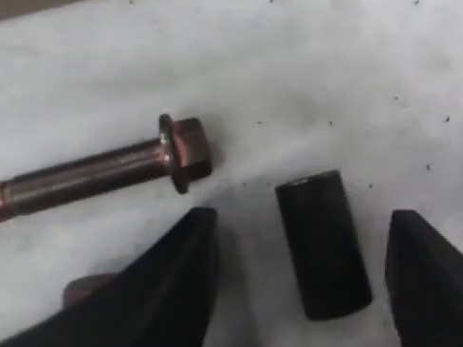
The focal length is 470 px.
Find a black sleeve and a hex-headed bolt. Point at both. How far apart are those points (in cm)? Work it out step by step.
Black sleeve: pixel (325, 244), depth ~ 12.5 cm
Hex-headed bolt: pixel (97, 170), depth ~ 11.8 cm
Offset in the image plane ~ 6.1 cm
Depth offset = 12.5 - 11.8 = 0.7 cm
Straight-line distance = sqrt(offset in the image plane**2 + depth offset**2) = sqrt(6.1**2 + 0.7**2) = 6.1 cm
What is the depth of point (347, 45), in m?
0.148
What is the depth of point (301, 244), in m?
0.126
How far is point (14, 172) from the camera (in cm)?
12.4
